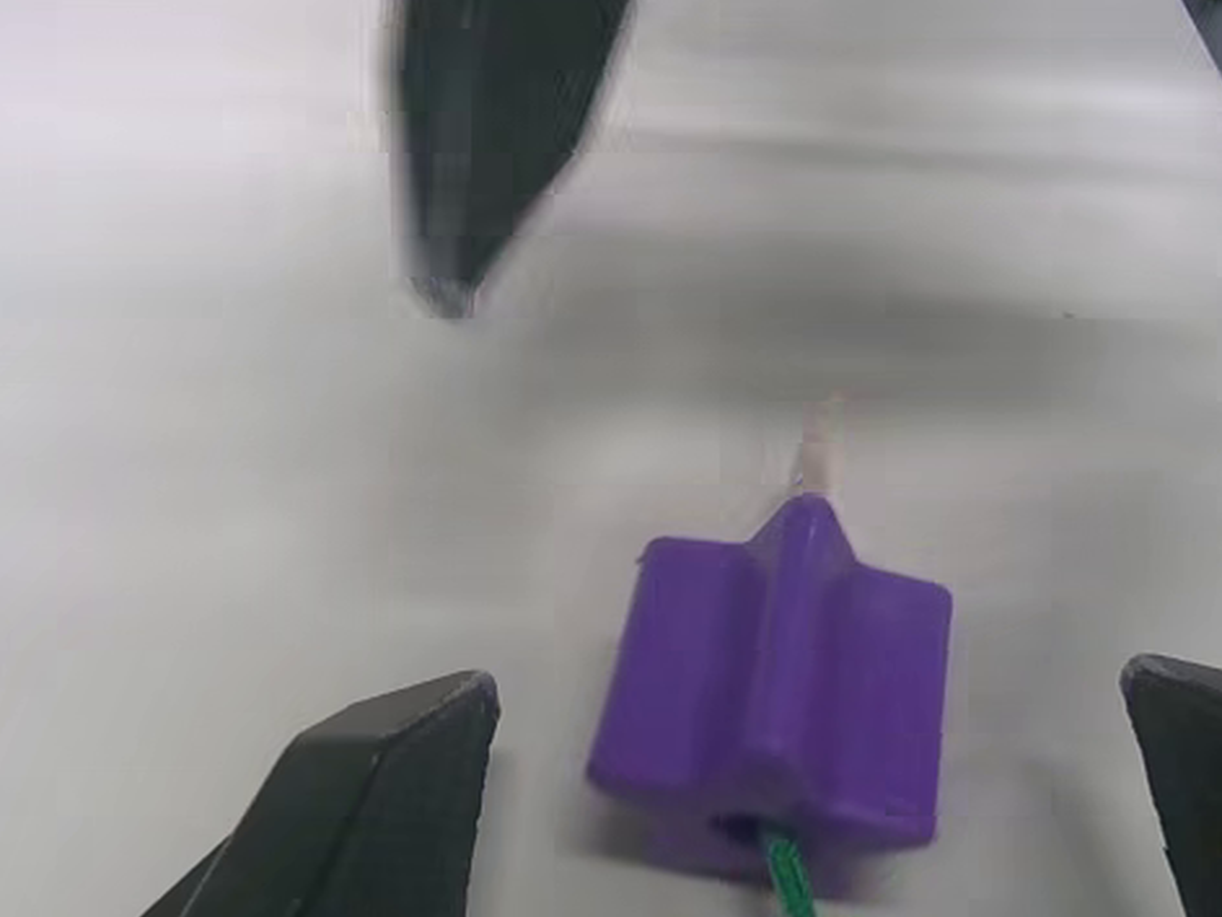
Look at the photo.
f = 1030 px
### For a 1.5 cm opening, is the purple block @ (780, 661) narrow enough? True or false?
False

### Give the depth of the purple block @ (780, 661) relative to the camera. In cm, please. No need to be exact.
I'd estimate 9 cm.

